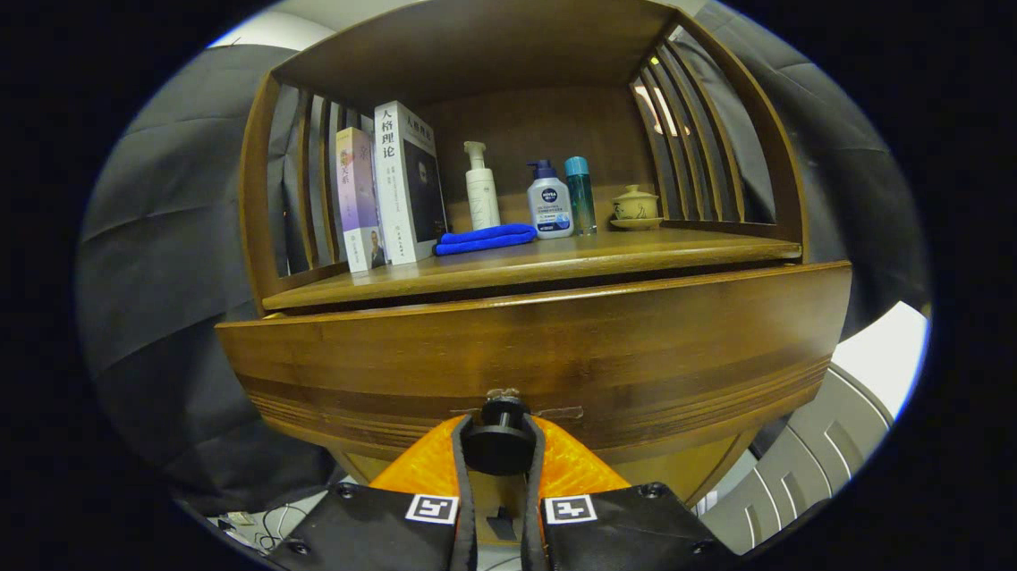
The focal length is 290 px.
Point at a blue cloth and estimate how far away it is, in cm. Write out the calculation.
Location: (511, 234)
Endpoints: (436, 246), (535, 231)
Apparent span = √((535 - 436)² + (246 - 231)²) = 100 px
Physical span ≈ 12.9 cm
Distance from the camera = focal length · physical span / apparent span = 290 · 12.9 / 100 = 37.4 cm
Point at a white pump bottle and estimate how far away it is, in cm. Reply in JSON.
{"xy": [479, 176], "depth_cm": 38.9}
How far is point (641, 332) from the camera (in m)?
0.131
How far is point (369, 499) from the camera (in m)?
0.057
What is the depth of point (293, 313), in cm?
24.2
